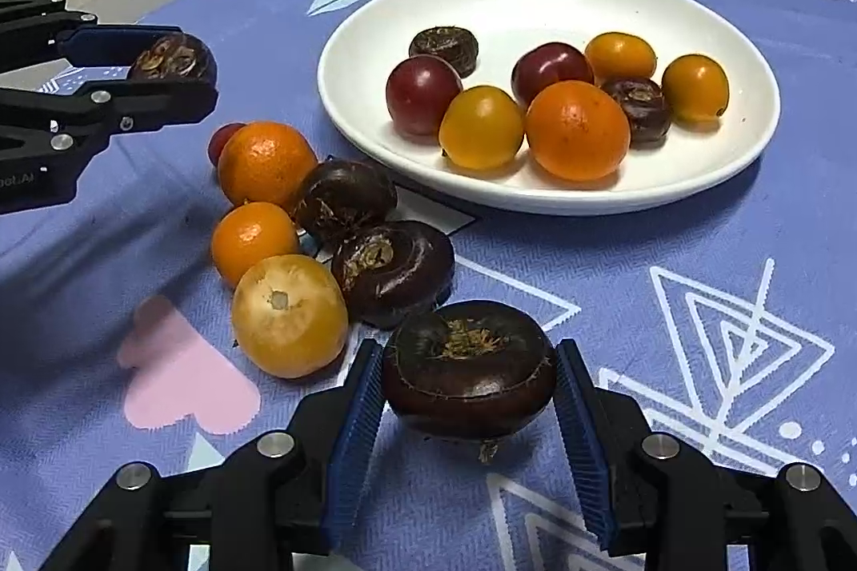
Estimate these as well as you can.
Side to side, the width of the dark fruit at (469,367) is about 3.9 cm.
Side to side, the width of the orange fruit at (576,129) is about 4.4 cm.
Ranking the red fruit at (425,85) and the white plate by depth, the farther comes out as the white plate.
